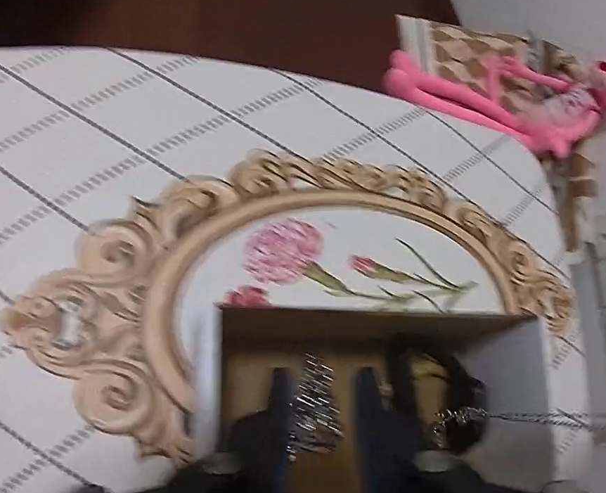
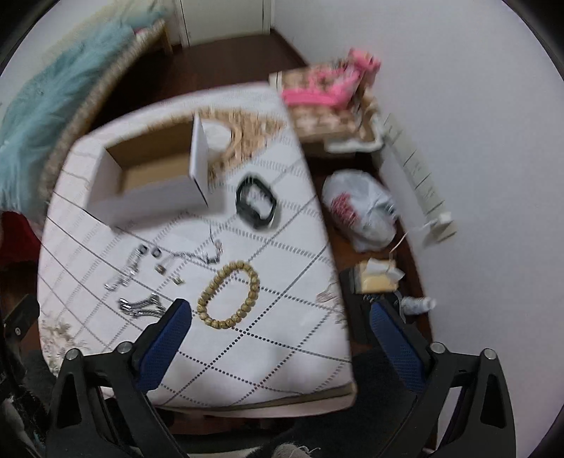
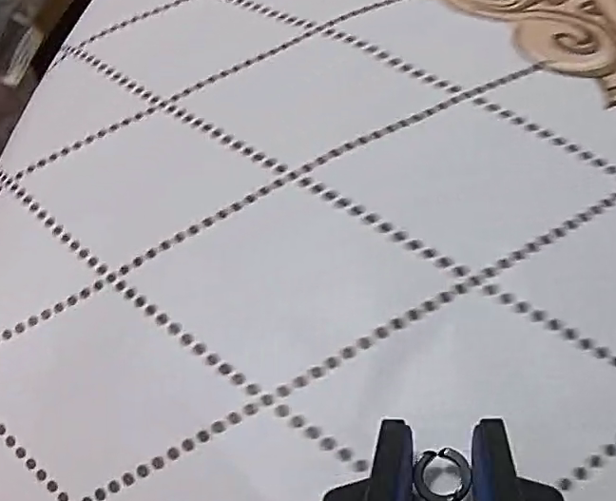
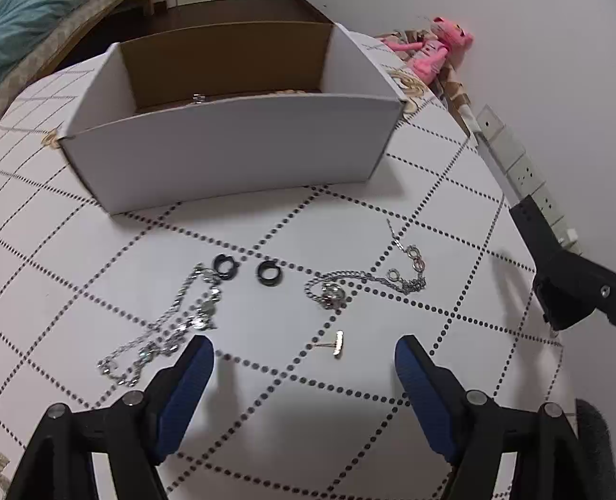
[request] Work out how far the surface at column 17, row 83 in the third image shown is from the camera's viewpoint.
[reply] around 0.333 m
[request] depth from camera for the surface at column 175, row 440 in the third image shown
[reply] around 0.143 m
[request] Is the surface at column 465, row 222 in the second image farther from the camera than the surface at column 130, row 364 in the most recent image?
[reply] yes
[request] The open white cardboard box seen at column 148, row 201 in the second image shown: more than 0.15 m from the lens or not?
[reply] yes
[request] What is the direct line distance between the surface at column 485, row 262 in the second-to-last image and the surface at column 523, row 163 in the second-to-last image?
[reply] around 0.038 m
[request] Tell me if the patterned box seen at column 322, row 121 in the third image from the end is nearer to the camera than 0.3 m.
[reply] no
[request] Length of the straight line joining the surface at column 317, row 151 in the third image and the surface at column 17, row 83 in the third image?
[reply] around 0.258 m
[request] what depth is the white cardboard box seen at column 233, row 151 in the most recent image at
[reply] around 0.143 m
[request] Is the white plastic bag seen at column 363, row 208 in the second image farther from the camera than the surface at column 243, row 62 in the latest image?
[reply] yes
